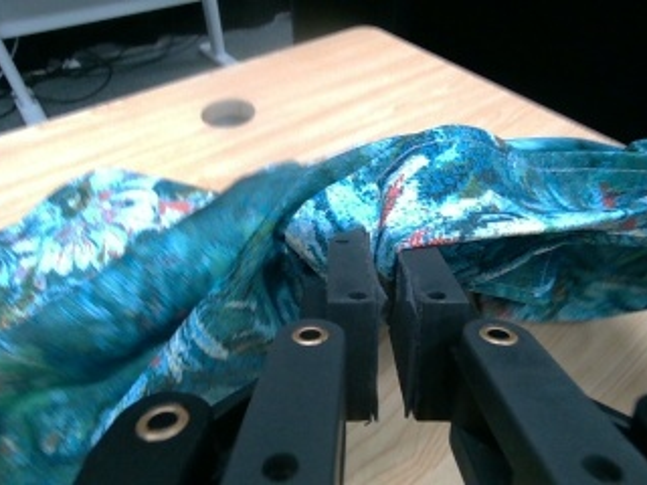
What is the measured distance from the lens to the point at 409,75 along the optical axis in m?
0.466

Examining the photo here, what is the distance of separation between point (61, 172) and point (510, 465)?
1.252ft

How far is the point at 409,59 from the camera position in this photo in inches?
19.35

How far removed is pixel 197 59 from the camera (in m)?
1.867

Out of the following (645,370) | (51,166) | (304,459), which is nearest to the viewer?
(304,459)

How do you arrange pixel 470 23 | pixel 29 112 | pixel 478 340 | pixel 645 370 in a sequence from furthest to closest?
pixel 29 112
pixel 470 23
pixel 645 370
pixel 478 340

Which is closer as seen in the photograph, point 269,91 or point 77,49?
point 269,91

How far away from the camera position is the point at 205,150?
36.9 centimetres

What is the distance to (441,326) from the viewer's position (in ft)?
0.245

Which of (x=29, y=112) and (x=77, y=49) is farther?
(x=77, y=49)

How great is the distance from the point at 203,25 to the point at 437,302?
7.291 feet

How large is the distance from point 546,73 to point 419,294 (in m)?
1.025

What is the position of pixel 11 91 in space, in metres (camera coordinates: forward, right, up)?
(1.617, -1.137, 0.549)

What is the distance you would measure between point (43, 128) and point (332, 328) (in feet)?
1.379

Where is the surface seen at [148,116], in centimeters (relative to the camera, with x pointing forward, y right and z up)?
(40.6, -16.0, 11.6)

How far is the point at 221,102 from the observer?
16.73 inches

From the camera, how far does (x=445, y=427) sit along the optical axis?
0.213 m

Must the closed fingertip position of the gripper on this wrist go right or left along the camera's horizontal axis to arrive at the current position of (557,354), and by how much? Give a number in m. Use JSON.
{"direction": "right", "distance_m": 0.118}

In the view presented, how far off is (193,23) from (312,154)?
1912mm

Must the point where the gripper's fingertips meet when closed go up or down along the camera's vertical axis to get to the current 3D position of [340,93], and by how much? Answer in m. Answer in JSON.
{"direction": "up", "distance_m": 0.156}

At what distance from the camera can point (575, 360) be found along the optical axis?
23.8cm

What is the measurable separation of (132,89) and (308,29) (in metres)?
0.826

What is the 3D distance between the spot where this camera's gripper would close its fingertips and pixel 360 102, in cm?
34.5

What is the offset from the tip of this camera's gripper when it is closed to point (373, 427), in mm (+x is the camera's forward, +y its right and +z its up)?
(100, 12, -83)

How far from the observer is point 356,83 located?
0.451 metres

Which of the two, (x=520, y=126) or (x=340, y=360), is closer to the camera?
(x=340, y=360)

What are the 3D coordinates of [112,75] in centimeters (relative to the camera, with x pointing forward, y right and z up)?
(175.5, -83.7, 66.2)
